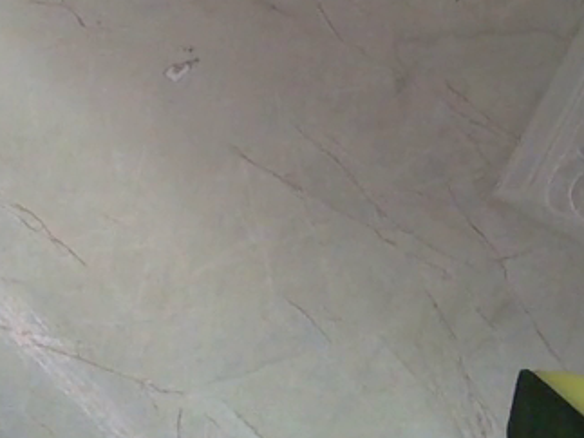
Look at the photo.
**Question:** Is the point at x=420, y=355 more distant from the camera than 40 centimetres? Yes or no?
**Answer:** No.

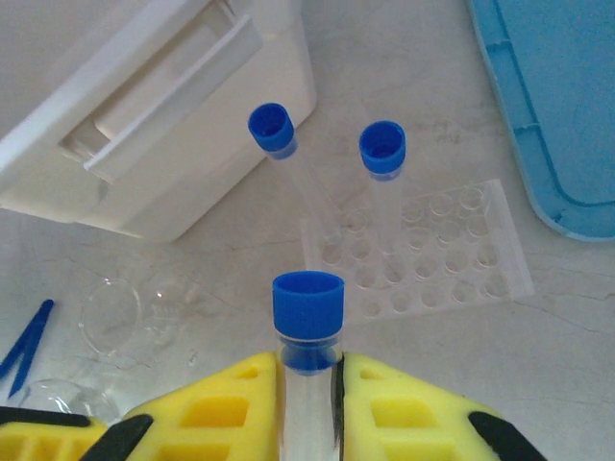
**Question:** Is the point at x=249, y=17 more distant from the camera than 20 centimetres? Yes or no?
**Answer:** No.

